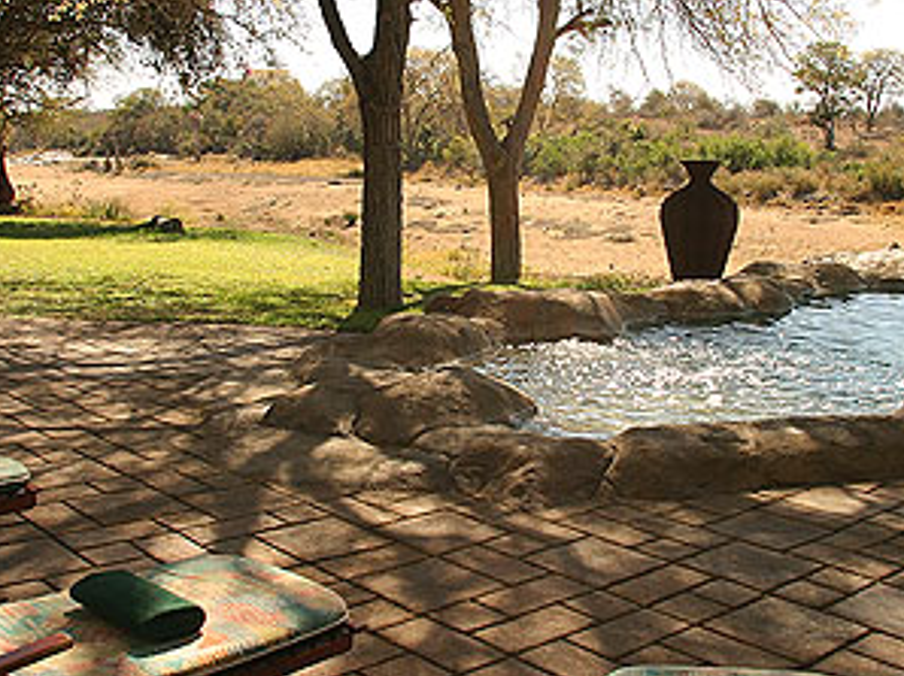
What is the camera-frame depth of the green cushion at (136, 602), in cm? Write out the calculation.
Opposite edges: (82, 576), (196, 637)
Physical size across the view: about 29.8 cm
Size in pixels = sqrt((196 - 82)^2 + (637 - 576)^2) = 129 px
Focal length: about 1080 px
Distance from the camera = focal length * physical size / size in pixels = 1080 * 29.8 / 129 = 249.5 cm
